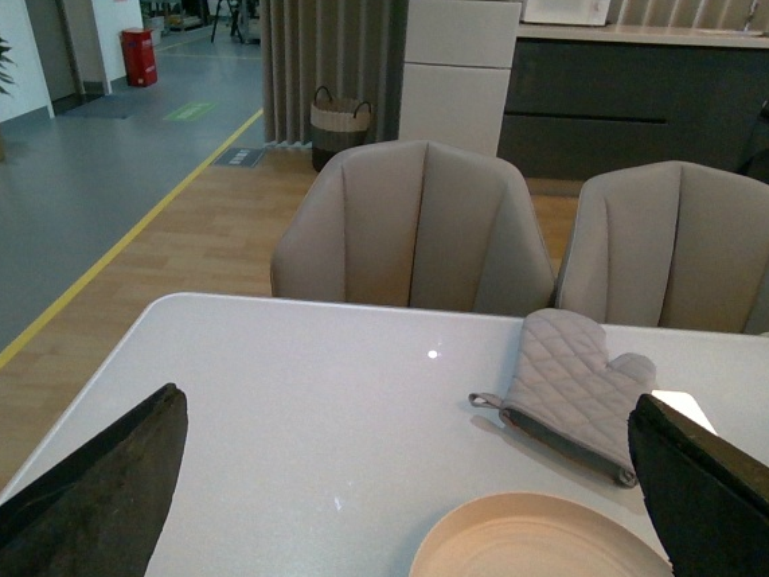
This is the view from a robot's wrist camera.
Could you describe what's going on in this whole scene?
A glossy white table holds a quilted oven mitt and a round, shallow dish, with two padded chairs on the far side. Behind them are dark kitchen cabinets, a white cabinet or fridge, a curtain and a woven basket. To the left, a yellow line separates the wood-look floor from a blue-grey one, and dark gripper fingers show at the lower corners.
How far forward along the tool axis does the plate located at x=545, y=556 sit relative to the gripper's fingertips (cm)? Format: JSON
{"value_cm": 19.5}
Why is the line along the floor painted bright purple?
It's yellow, not purple.
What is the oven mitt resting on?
A glossy white tabletop.
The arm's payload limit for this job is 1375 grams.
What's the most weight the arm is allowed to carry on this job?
The arm may carry up to 1375 grams.
how far left-right is the plate located at x=545, y=556 relative to the hand
[cm] Format: JSON Count left as positive.
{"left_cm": -14.8}
